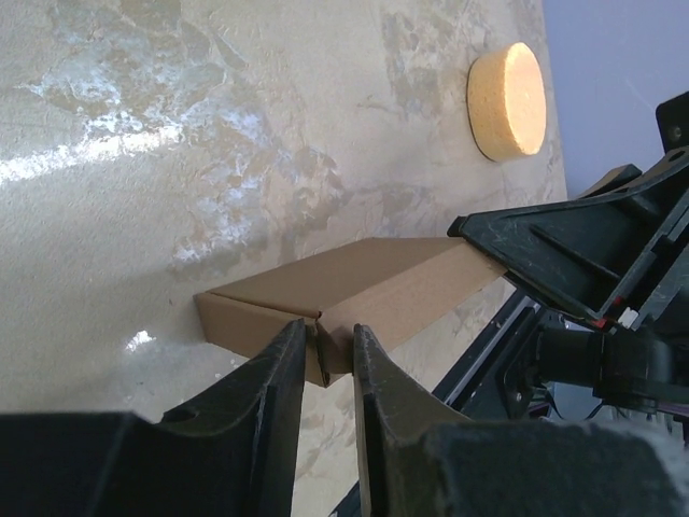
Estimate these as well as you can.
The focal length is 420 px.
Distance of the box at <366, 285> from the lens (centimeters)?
~17.0 cm
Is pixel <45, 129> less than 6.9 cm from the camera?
No
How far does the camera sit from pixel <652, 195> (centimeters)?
~20.9 cm
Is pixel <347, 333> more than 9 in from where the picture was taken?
No
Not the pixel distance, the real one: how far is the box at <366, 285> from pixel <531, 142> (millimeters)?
~327 mm
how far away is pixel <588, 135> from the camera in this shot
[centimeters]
~62.6 cm
